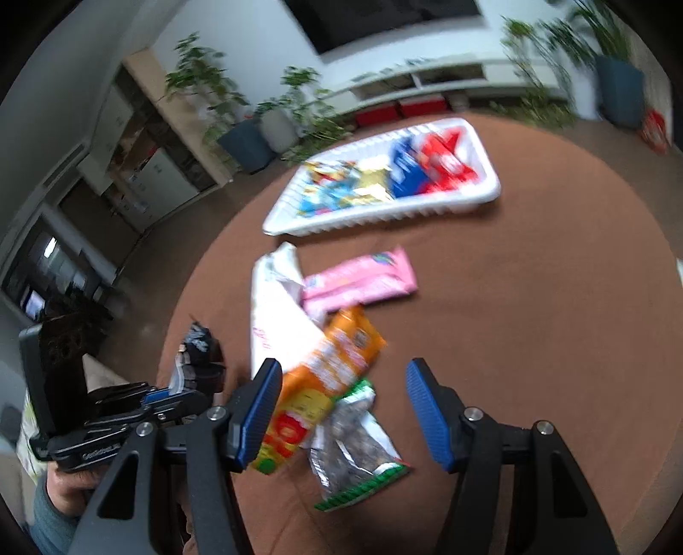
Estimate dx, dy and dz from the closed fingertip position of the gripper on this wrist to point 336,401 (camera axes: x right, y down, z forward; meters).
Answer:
(-0.006, 0.032, 0.031)

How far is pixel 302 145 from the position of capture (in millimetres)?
2063

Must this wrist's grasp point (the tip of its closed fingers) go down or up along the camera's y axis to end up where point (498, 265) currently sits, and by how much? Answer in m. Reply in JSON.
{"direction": "up", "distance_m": 0.061}

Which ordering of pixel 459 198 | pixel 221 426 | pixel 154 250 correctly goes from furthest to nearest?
1. pixel 154 250
2. pixel 459 198
3. pixel 221 426

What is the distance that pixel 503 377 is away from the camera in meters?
0.14

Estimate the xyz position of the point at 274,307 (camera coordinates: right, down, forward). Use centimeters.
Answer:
(-5.3, 0.9, 19.8)

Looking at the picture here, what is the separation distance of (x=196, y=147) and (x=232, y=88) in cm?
83.9

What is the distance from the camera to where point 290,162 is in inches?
78.27

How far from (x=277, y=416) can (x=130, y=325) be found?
2671 mm

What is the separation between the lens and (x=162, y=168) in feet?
8.25

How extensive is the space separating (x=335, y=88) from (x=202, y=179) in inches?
76.88

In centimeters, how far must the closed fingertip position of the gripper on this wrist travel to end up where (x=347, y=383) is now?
4.0

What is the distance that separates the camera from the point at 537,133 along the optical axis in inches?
10.20

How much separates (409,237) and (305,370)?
0.16m

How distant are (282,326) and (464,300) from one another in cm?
13.4

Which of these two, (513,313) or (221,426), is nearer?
(221,426)

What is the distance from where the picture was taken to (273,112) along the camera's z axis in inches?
67.80

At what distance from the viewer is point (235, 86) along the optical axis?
1681 millimetres

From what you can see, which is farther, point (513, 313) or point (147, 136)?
point (147, 136)

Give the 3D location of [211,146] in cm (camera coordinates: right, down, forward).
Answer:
(-139.9, -158.9, 220.1)

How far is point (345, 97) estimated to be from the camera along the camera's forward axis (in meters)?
1.55

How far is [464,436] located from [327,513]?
12.5cm

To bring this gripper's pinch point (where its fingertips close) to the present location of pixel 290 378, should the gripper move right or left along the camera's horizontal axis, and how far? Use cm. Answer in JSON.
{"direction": "left", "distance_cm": 3.1}

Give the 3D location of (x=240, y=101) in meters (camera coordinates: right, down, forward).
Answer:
(-0.907, -1.724, 1.724)

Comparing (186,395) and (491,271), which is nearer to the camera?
(186,395)

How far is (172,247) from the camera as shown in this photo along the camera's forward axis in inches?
91.68

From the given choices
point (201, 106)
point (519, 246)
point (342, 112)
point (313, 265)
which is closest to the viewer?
point (519, 246)
